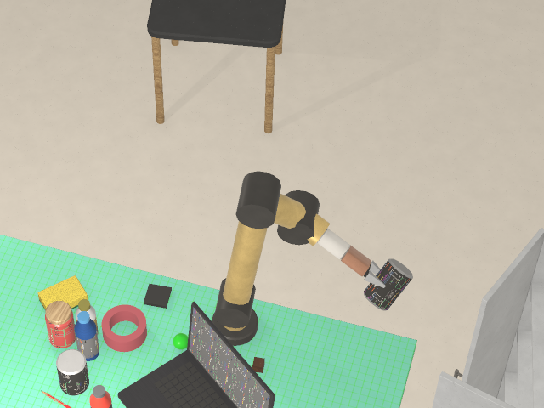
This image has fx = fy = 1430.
[INFO] the point at <469, 232> depth value: 4.74 metres
[INFO] farther of the point at <329, 179> and the bottle located at <87, 336>: The point at <329, 179>
[INFO] the sponge located at <64, 293> distance to camera: 3.74 metres
